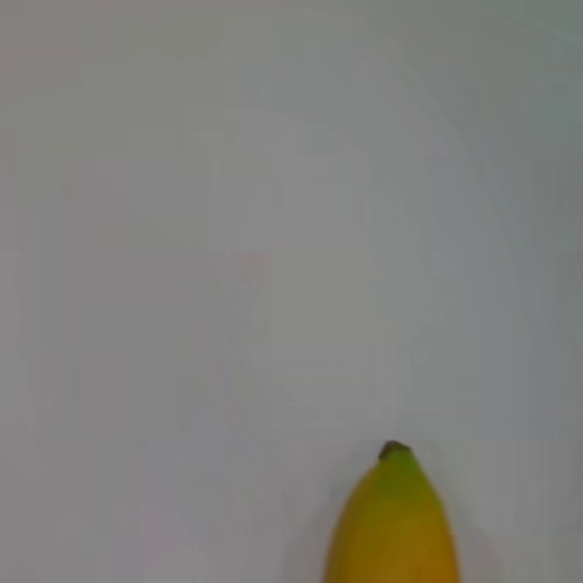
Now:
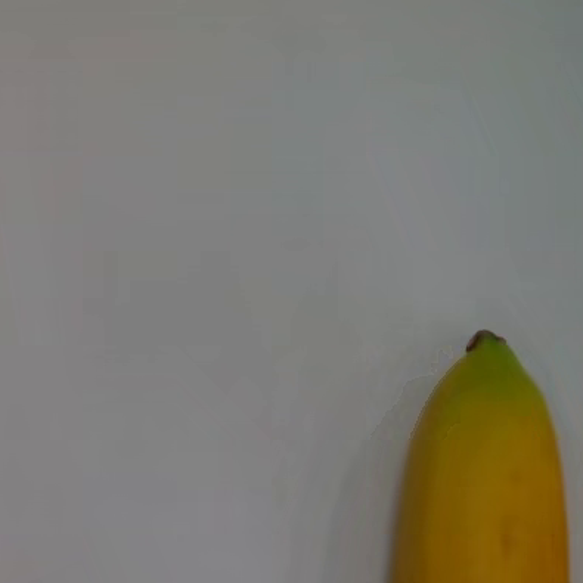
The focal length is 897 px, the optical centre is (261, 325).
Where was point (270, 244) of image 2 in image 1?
[182, 359]
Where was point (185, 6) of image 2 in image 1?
[109, 140]
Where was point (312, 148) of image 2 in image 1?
[220, 270]
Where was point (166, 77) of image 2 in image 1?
[90, 206]
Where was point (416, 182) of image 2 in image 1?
[312, 300]
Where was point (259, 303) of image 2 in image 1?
[170, 414]
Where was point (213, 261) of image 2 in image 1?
[130, 376]
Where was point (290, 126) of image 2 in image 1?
[201, 250]
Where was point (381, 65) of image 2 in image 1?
[283, 193]
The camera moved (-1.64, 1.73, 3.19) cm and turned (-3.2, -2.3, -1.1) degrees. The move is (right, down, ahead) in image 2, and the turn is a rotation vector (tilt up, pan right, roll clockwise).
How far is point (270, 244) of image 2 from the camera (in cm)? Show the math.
Same point in image 1: (182, 359)
Lens distortion: small
Corrected for the turn = (182, 359) rotated by (3.2, 2.3, 1.1) degrees = (218, 308)
Shift in y = 308 − 244 = 64 px
Pixels from centre = 308 − 325 = -17 px
Depth = (focal length × move down − pixels from centre × move ahead) ÷ shift = (897 × 1.73 − (-17) × 3.19) ÷ 64 = (1551.81 − (-54.23)) ÷ 64 = 1606.04 ÷ 64 = 25.1 cm
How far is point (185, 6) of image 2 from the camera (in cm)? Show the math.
Same point in image 1: (109, 140)
Lens distortion: small
Corrected for the turn = (109, 140) rotated by (3.2, 2.3, 1.1) degrees = (148, 86)
Shift in y = 86 − 6 = 80 px
Pixels from centre = 86 − 325 = -239 px
Depth = (focal length × move down − pixels from centre × move ahead) ÷ shift = (897 × 1.73 − (-239) × 3.19) ÷ 80 = (1551.81 − (-762.41)) ÷ 80 = 2314.22 ÷ 80 = 28.9 cm
